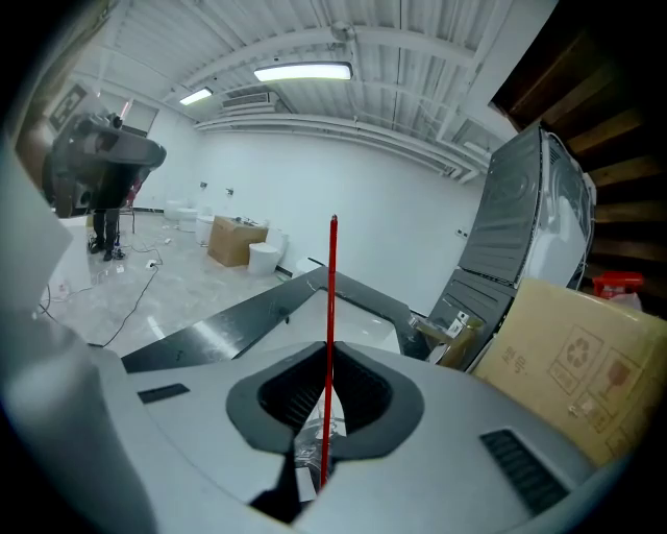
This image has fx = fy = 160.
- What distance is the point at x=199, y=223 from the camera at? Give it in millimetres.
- 2369 millimetres
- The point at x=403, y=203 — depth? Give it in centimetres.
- 219.5 centimetres
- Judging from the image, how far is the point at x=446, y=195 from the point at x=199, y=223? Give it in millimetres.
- 4289 millimetres
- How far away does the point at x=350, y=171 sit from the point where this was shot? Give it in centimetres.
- 230.2 centimetres
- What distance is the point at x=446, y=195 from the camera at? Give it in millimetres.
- 2001 millimetres
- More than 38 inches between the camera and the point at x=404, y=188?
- Yes
